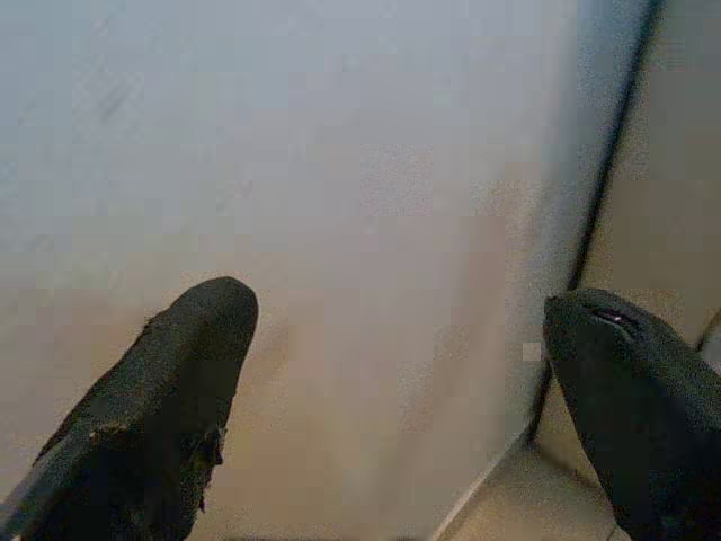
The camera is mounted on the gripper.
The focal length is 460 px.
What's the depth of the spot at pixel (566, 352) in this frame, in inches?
Its depth is about 3.6 in.
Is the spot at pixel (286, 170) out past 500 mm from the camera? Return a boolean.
false
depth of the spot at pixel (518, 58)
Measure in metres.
It's roughly 0.279 m from the lens.
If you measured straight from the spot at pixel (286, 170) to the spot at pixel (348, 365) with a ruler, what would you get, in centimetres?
Around 14.3 cm.
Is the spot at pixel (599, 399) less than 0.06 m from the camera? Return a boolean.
false
